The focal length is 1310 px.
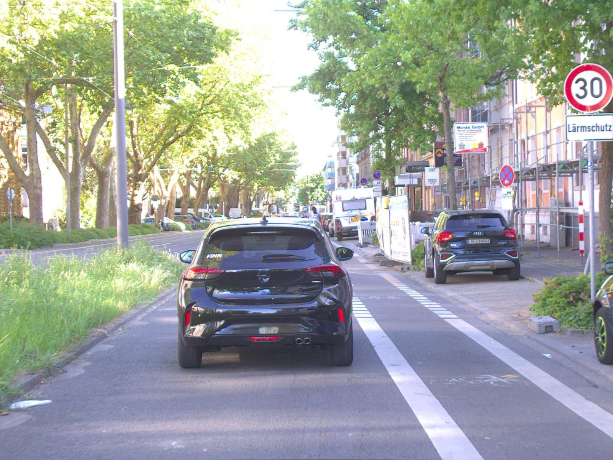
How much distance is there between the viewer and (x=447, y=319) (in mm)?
18481

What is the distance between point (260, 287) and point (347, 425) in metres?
2.80

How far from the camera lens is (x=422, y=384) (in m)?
11.5

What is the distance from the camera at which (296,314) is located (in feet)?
38.6

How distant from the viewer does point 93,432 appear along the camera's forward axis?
363 inches

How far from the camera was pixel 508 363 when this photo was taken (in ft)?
43.2

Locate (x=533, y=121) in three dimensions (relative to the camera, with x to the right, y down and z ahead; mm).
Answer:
(8016, -3810, 46390)

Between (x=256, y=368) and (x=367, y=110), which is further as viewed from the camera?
(x=367, y=110)

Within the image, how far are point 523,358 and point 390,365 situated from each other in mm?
1530

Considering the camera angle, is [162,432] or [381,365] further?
[381,365]

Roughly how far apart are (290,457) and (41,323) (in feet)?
18.3

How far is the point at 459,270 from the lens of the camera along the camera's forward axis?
27.2 m

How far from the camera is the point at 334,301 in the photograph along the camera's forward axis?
11.8 meters

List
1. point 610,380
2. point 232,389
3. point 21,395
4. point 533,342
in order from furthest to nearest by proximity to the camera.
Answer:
point 533,342
point 610,380
point 232,389
point 21,395

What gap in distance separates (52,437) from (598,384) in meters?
5.18

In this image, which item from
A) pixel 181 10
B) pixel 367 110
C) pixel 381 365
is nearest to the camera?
pixel 381 365

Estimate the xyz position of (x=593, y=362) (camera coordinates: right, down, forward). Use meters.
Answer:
(2.92, 1.33, 13.36)

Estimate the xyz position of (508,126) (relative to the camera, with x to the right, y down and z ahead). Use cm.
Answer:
(782, -396, 5071)

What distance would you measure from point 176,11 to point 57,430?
54588 mm

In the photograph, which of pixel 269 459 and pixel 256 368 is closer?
pixel 269 459

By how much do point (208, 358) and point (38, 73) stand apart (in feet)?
191

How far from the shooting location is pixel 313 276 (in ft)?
39.0

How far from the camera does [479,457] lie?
8.18 metres
